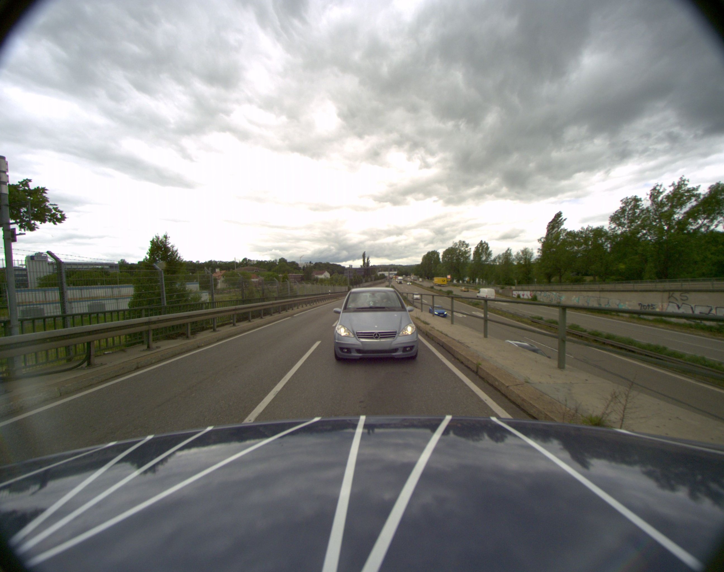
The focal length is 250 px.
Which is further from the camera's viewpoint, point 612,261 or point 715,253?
point 612,261

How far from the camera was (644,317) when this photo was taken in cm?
3140

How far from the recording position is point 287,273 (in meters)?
27.3

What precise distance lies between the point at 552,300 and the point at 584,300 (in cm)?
727

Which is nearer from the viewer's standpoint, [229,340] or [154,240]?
[229,340]

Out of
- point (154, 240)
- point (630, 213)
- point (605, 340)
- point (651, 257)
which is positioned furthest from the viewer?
point (651, 257)

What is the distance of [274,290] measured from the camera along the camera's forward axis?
16979 millimetres

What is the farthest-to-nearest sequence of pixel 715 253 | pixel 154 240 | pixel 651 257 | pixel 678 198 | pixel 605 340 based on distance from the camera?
pixel 651 257
pixel 678 198
pixel 715 253
pixel 605 340
pixel 154 240

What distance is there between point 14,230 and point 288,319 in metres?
10.7

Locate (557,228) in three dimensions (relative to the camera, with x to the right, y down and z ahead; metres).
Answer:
(51.34, -16.10, 67.30)

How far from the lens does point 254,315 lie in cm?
1352

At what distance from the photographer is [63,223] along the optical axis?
6.80 meters

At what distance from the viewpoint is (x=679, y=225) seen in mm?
38585

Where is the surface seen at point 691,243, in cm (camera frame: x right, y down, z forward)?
(4908, -685, 3805)

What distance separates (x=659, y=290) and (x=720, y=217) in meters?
27.8

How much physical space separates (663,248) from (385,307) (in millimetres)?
57450

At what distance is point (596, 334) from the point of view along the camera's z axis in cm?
2182

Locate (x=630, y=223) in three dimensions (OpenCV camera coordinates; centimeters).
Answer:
(4736, -1168, 4507)

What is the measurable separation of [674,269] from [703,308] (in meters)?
23.9

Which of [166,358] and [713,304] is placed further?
[713,304]

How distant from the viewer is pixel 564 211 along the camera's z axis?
216ft

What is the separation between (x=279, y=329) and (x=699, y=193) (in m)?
61.4

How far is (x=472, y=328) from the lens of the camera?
28.6 meters
